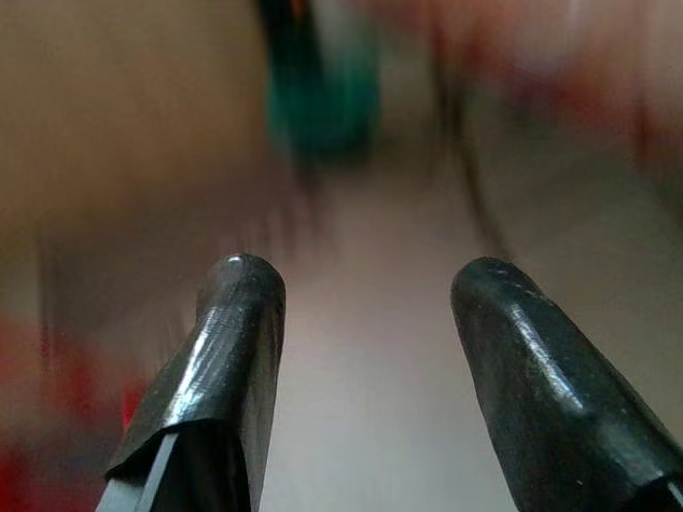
Does the point at <542, 496> or the point at <543, 147> sit farther from the camera?
Options: the point at <543, 147> | the point at <542, 496>
Answer: the point at <543, 147>
How much distance separates the camera from the point at <558, 171>?
Options: 0.897 m | 1.299 m | 0.620 m | 0.428 m
Answer: 0.897 m
Calculate the distance from the point at <440, 232> to the point at <558, 171>.
Options: 0.193 m | 0.436 m | 0.290 m
Answer: 0.290 m
What's the distance to the point at <33, 165> from the camera position?
Options: 3.173 m | 1.759 m | 0.975 m
Answer: 0.975 m
Depth reading at the point at <440, 232>?
Options: 0.540 m | 0.851 m
Answer: 0.851 m
For this image, determine the depth of the point at <240, 23>.
Options: 0.888 m | 5.980 m | 1.676 m | 3.166 m
Answer: 0.888 m
